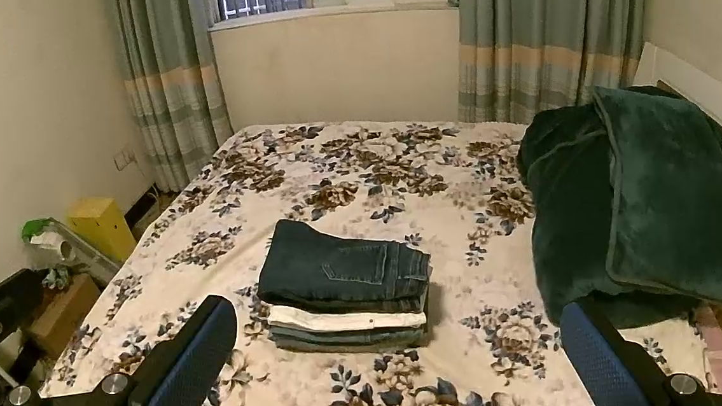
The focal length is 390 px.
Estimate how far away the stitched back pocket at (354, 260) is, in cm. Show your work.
Actual size ≈ 11.5 cm
Edges: (327, 258), (385, 264)
Size in pixels = √((385 − 327)² + (264 − 258)²) = 58 px
Depth = focal length × actual size ÷ size in pixels = 390 × 11.5 ÷ 58 = 77.3 cm
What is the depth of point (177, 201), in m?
1.331
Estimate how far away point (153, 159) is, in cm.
206.1
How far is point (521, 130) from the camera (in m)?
1.561
